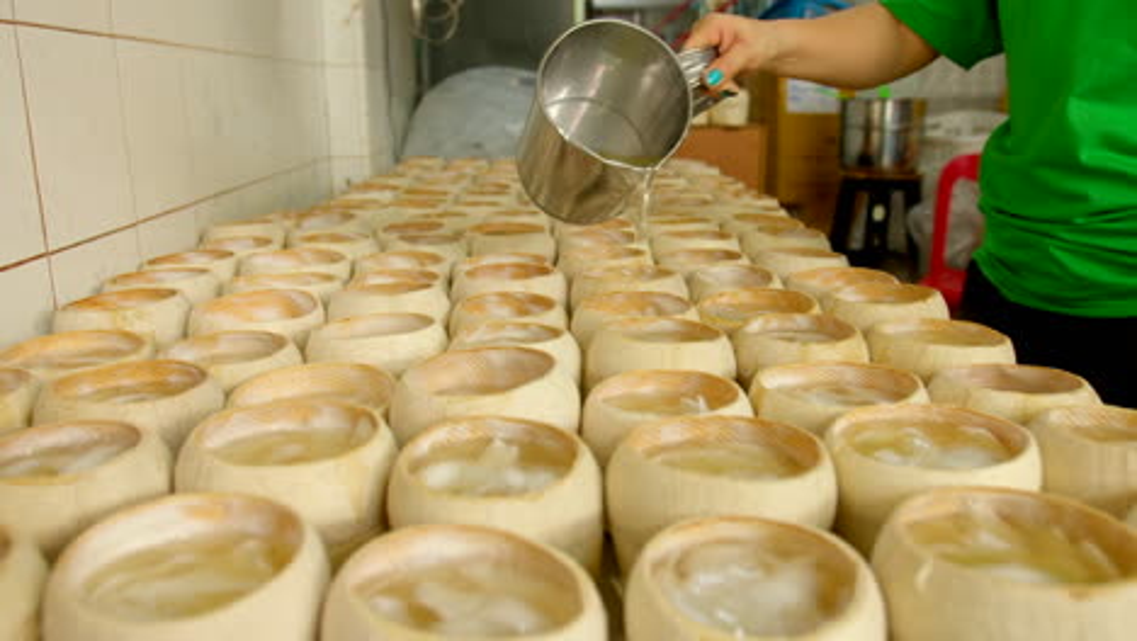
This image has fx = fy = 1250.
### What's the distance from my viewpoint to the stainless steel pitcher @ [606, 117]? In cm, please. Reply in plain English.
The depth is 102.9 cm.

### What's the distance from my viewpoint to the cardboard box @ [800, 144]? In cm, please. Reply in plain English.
The depth is 243.4 cm.

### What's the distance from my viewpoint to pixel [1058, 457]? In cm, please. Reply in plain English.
The depth is 73.6 cm.

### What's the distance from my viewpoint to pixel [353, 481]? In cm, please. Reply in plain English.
The depth is 71.5 cm.

